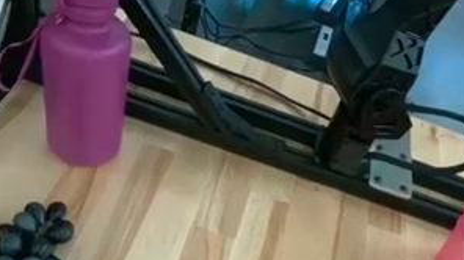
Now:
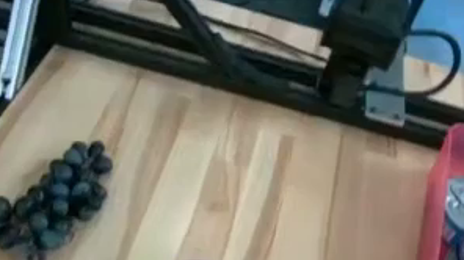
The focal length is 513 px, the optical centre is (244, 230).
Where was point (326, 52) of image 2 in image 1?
[327, 108]
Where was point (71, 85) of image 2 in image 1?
[34, 129]
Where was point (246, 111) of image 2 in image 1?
[236, 170]
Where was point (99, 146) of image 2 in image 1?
[59, 208]
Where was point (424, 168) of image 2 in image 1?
[430, 248]
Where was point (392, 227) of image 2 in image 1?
out of view
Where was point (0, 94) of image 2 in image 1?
out of view
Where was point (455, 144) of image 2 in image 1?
out of view
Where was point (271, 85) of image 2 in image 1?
[266, 143]
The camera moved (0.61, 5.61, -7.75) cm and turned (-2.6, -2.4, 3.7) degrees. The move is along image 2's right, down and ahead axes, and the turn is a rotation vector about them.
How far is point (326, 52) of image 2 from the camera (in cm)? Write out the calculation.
In image 1: (327, 108)
Lens distortion: small
Corrected for the turn = (327, 108) rotated by (2.6, 2.4, -3.7) degrees = (341, 76)
Disparity in y = 76 - 52 = 24 px
Pixels from centre = 76 - 230 = -154 px
Depth = (focal length * move down - pixels from centre * move ahead) / disparity = (513 * 5.61 - (-154) * (-7.75)) / 24 = (2877.93 - 1193.5) / 24 = 1684.43 / 24 = 70.2 cm
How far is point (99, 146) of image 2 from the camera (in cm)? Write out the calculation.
In image 1: (59, 208)
Lens distortion: small
Corrected for the turn = (59, 208) rotated by (2.6, 2.4, -3.7) degrees = (81, 196)
Disparity in y = 196 - 146 = 50 px
Pixels from centre = 196 - 230 = -34 px
Depth = (focal length * move down - pixels from centre * move ahead) / disparity = (513 * 5.61 - (-34) * (-7.75)) / 50 = (2877.93 - 263.5) / 50 = 2614.43 / 50 = 52.3 cm
